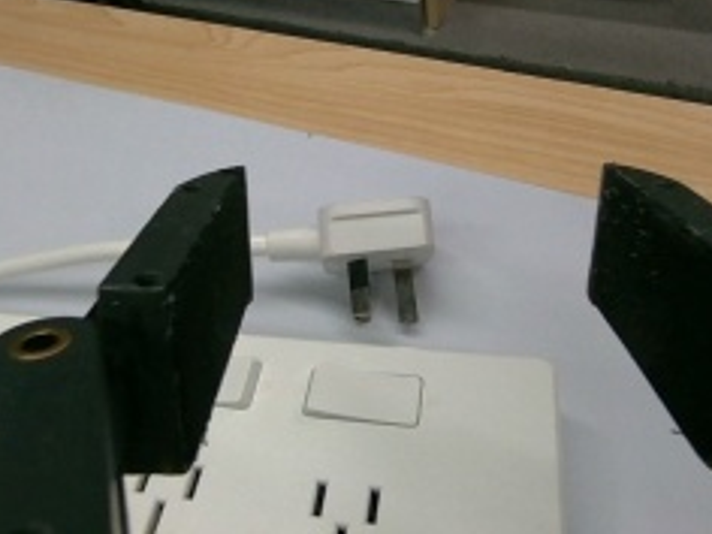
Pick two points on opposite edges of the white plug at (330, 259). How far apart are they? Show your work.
True size ~ 5.1 cm
Endpoints: (270, 259), (429, 259)
Apparent size = 429 - 270 = 159 px
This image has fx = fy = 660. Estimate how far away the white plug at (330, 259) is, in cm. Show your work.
Depth = focal length * true size / apparent size = 660 * 5.1 / 159 = 21.2 cm
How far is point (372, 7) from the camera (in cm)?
149.3
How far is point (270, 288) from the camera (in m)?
0.226
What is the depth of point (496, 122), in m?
0.313
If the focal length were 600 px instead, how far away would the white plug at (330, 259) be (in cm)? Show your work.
Depth = focal length * true size / apparent size = 600 * 5.1 / 159 = 19.2 cm
